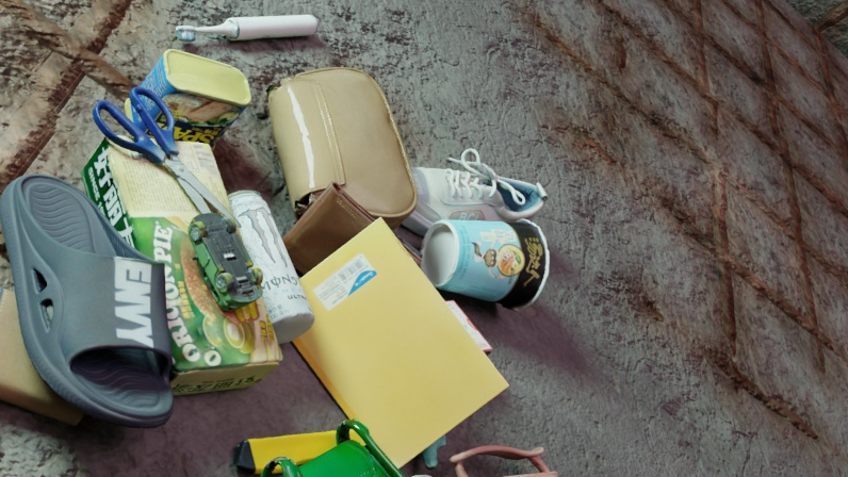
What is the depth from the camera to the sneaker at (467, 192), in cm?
119.4
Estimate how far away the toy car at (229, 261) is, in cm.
84.5
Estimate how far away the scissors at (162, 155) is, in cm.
89.9
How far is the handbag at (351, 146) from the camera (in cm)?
107.9
